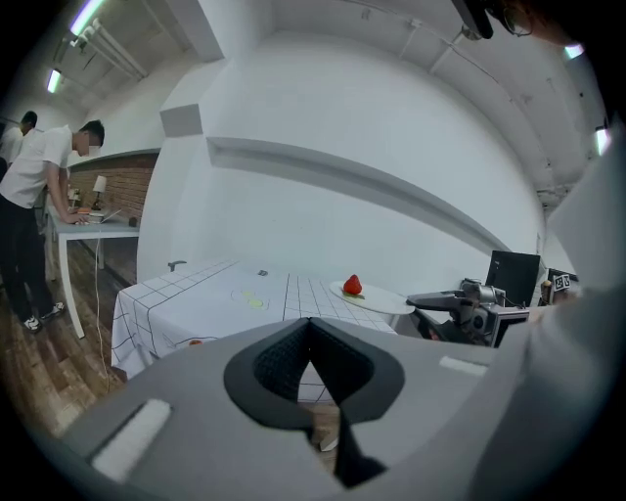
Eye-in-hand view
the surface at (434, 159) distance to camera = 66 centimeters
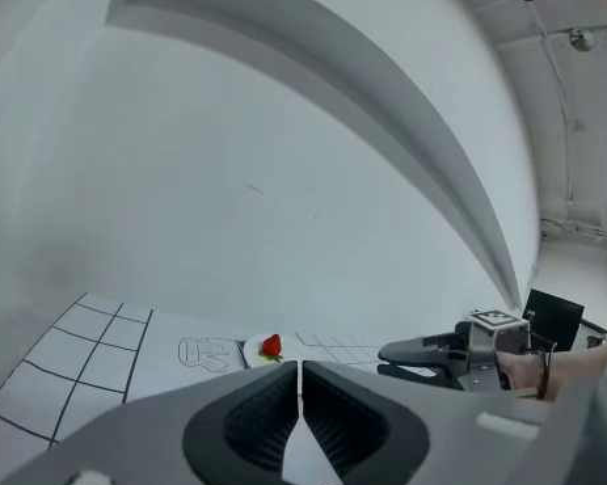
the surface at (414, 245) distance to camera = 67 centimeters
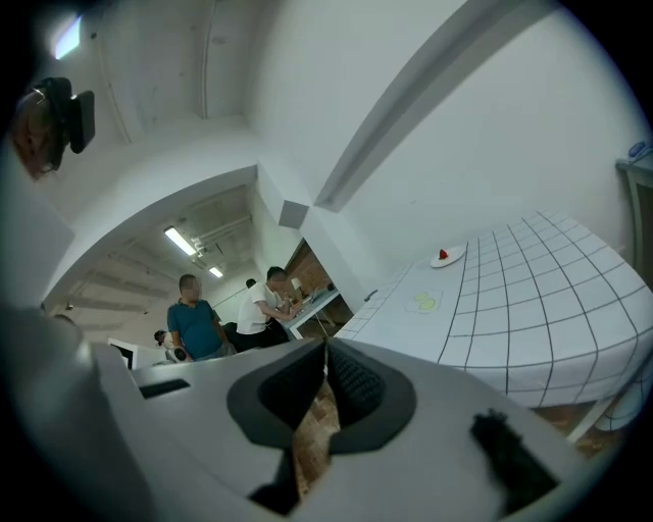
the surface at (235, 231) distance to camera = 278 centimeters
